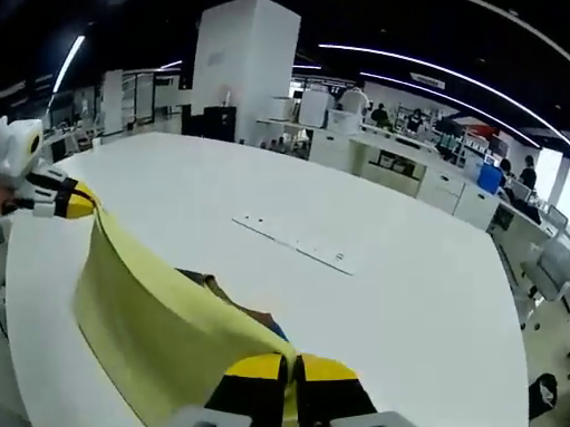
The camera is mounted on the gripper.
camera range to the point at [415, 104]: 4.93 m
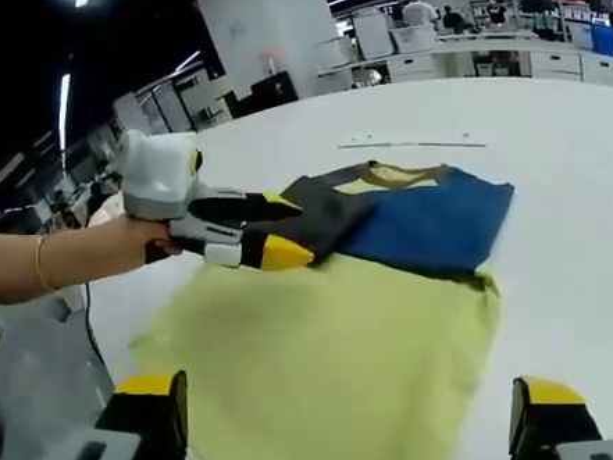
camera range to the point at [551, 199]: 0.25 m
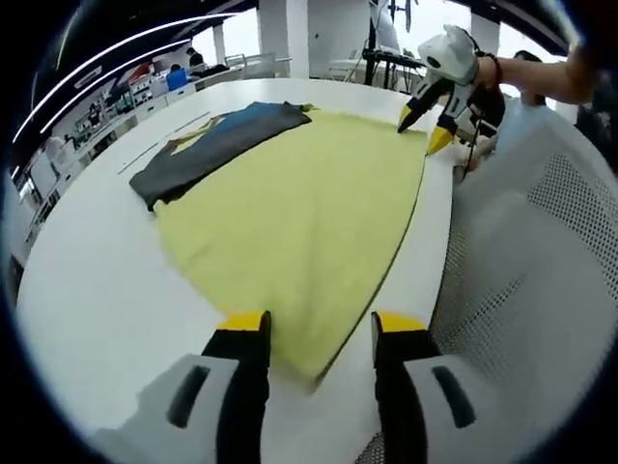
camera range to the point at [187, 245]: 0.15 m
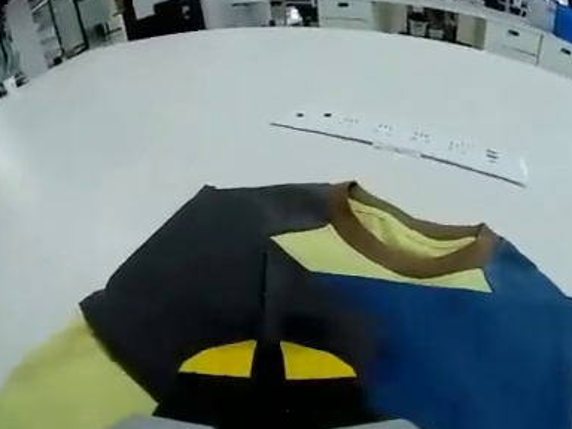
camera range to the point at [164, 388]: 0.15 m
